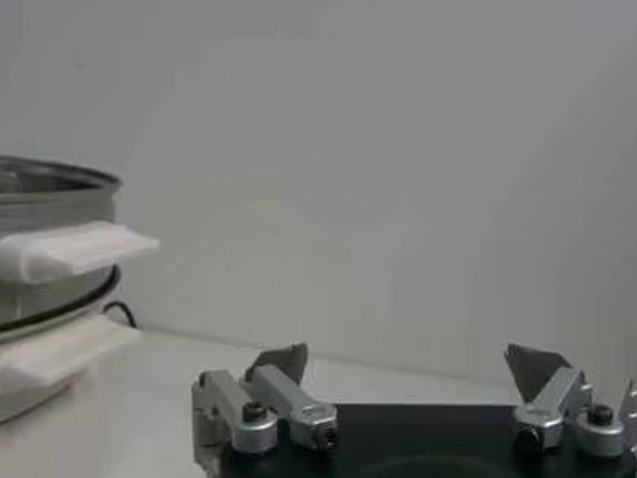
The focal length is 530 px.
what is distance of the surface at (341, 228) to the camera
Round it. It's roughly 63 cm from the lens.
The surface at (281, 286) — depth? Round it. 66 cm.
Could you estimate how far the surface at (582, 169) is from the camera? Round it. The camera is 55 cm from the surface at (582, 169).
How far away from the viewer does the surface at (314, 26) sit? Round it. 61 cm.
depth of the surface at (472, 450)
Round it. The surface at (472, 450) sits about 14 cm away.
